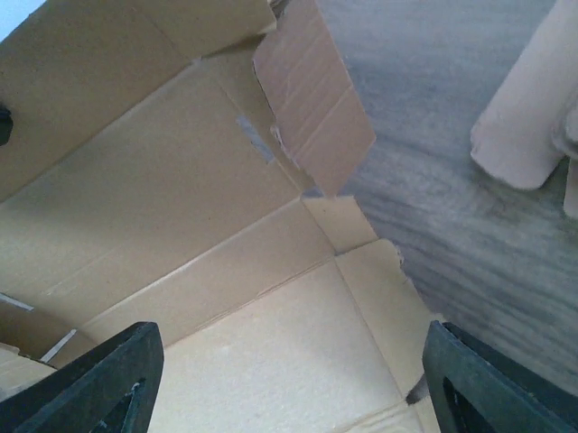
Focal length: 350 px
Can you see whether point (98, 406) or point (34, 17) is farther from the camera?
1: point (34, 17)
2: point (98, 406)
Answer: 1
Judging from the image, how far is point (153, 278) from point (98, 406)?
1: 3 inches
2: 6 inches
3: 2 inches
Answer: 2
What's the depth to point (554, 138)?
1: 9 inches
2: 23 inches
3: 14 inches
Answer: 1
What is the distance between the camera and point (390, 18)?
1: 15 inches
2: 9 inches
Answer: 1
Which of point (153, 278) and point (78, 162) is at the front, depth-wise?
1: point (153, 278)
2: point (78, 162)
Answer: 2
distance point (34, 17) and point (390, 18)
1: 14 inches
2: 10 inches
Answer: 1
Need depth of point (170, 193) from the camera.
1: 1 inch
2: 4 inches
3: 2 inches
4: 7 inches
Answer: 4
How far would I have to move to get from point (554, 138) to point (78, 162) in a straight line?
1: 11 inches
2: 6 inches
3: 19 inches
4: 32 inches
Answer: 1
